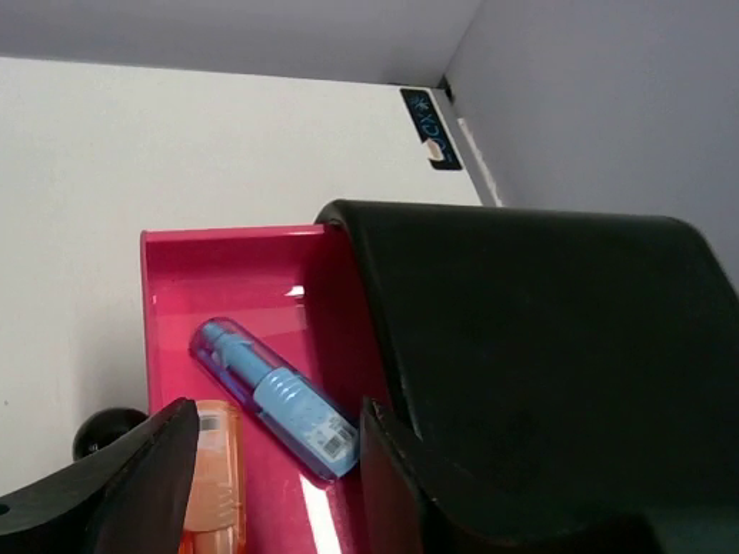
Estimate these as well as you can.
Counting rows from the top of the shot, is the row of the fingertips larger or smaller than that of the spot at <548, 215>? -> larger
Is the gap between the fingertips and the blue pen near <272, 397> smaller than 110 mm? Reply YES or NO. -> YES
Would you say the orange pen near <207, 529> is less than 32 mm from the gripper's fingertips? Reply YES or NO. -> NO
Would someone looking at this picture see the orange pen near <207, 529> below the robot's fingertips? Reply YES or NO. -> YES
